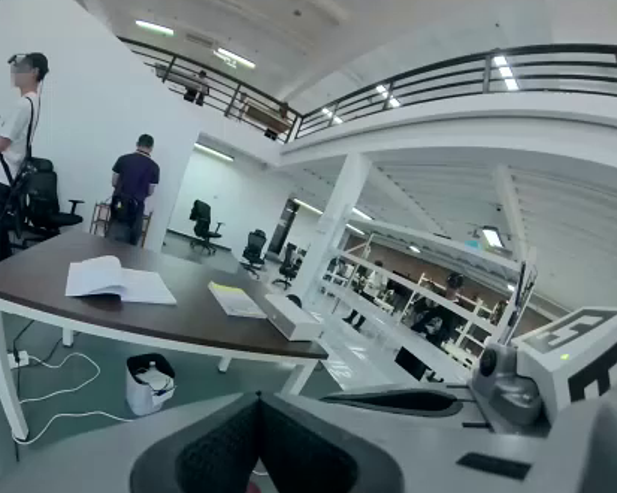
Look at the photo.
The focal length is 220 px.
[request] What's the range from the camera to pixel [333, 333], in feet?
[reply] ~9.8 ft
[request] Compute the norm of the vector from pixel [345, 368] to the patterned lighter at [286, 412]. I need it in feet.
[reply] Not in frame
